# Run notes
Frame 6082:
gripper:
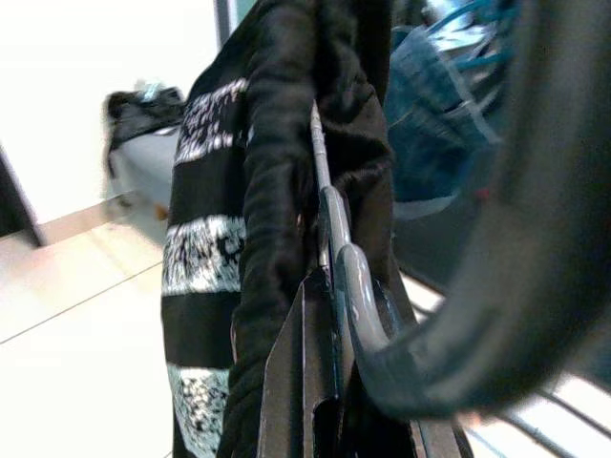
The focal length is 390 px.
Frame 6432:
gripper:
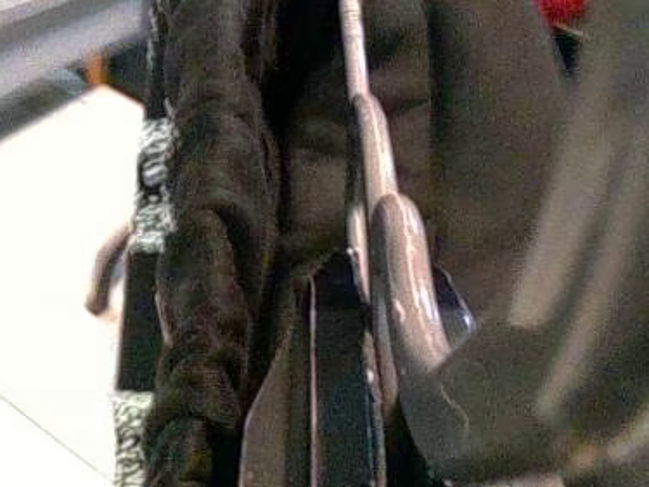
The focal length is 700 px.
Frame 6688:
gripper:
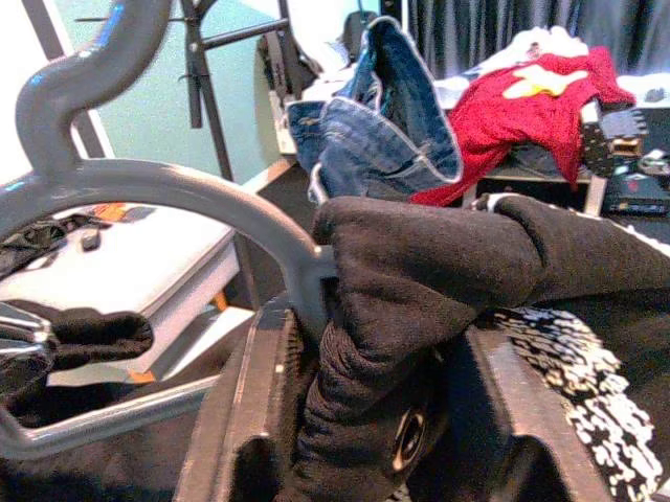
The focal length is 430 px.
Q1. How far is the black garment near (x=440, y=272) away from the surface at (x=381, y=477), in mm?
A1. 47

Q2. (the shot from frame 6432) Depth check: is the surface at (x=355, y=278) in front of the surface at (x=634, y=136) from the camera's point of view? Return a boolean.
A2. false

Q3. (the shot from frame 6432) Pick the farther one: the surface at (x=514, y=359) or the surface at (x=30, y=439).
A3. surface at (x=30, y=439)

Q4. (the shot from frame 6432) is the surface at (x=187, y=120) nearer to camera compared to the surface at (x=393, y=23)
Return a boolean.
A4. true

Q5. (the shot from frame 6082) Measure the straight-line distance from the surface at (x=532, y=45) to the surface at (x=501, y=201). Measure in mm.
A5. 25

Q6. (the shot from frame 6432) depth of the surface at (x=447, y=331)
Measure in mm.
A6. 76

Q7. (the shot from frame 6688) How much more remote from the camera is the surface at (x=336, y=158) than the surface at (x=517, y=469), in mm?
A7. 378

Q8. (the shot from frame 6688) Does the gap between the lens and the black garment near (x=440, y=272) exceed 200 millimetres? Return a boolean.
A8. false

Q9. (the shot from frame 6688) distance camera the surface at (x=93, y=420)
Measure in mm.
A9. 122

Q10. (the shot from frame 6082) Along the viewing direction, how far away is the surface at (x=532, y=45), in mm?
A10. 61

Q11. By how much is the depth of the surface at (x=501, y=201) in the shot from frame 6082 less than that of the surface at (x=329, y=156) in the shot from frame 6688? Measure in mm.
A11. 381

